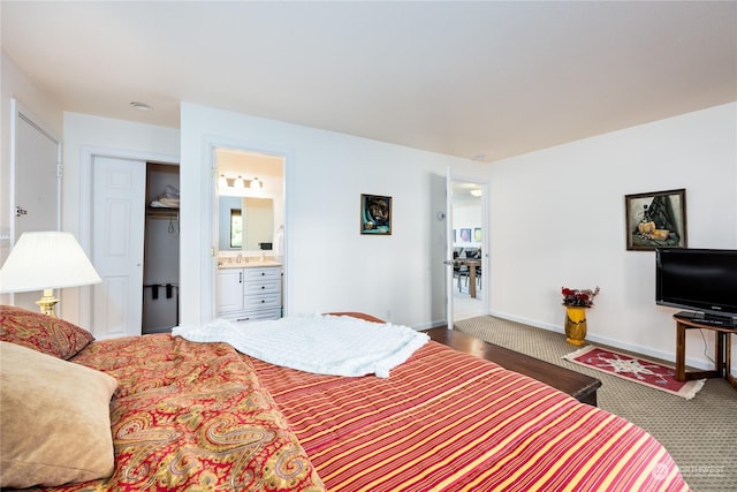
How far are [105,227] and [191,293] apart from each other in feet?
4.68

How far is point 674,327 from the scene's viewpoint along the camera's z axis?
3.11m

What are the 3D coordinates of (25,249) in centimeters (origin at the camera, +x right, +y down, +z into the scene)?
(-188, 2, 169)

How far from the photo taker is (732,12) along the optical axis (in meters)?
1.67

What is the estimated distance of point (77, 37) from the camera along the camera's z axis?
6.21 ft

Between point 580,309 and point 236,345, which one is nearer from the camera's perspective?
point 236,345

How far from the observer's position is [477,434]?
0.92m

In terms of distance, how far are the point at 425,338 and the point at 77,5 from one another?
103 inches

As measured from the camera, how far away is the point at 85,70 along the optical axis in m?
2.27

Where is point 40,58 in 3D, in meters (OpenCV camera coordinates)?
(-2.24, -1.29, 2.10)

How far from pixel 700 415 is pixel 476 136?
10.2 feet

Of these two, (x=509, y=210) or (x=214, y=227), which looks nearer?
(x=214, y=227)

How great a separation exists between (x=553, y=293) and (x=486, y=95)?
112 inches

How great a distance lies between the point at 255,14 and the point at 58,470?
6.75 ft

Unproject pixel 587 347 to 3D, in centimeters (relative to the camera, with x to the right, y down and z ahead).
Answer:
(250, 116, 350)

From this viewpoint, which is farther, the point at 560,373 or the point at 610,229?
the point at 610,229

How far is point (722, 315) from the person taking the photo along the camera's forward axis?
8.29 feet

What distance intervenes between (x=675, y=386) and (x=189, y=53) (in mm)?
4483

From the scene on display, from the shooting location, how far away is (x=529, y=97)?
2662 mm

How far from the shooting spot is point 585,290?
3.71 meters

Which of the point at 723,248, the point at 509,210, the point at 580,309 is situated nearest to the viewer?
the point at 723,248

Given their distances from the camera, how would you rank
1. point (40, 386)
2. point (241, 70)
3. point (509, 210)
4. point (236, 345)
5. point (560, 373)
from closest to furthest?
1. point (40, 386)
2. point (236, 345)
3. point (560, 373)
4. point (241, 70)
5. point (509, 210)

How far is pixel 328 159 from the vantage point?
354cm
